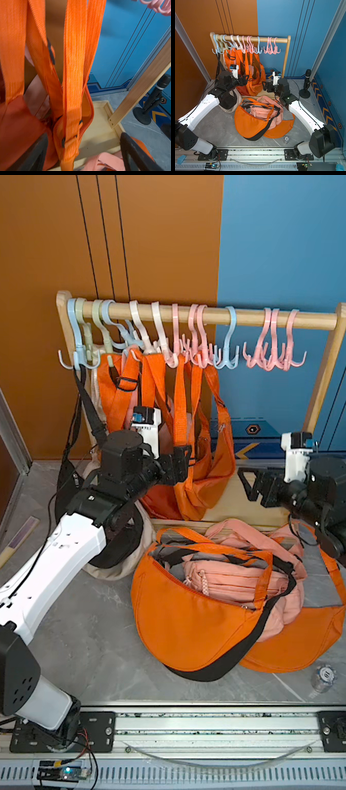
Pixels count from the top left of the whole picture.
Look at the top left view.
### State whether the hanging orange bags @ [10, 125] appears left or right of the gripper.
Left for the hanging orange bags @ [10, 125].

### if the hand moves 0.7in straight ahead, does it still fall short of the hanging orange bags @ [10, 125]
yes

